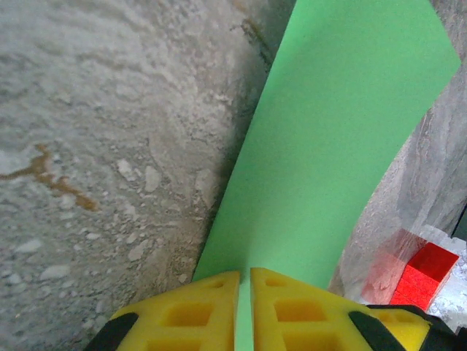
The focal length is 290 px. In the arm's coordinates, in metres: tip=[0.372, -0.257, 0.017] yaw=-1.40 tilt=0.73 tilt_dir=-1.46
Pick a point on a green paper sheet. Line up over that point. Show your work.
Green paper sheet: pixel (362, 66)
Going straight down, the gripper lands at: (237, 281)
Error right in the picture ~ 0.049 m
Error up in the picture ~ 0.063 m
Picture right, in the arm's axes = (cos(yaw), sin(yaw)) = (cos(-1.40), sin(-1.40)) = (0.170, -0.985)
Picture up, in the arm's axes = (-sin(yaw), cos(yaw)) = (0.985, 0.170)
Move = error right * picture right + error up * picture up = 0.049 * (0.170, -0.985) + 0.063 * (0.985, 0.170) = (0.070, -0.038) m
Target = tip + move = (0.372, -0.257) + (0.070, -0.038) = (0.442, -0.295) m
Distance to move = sqrt(0.070**2 + (-0.038)**2) = 0.080 m
Lined up already (within 0.02 m)? 0.080 >= 0.02, so no
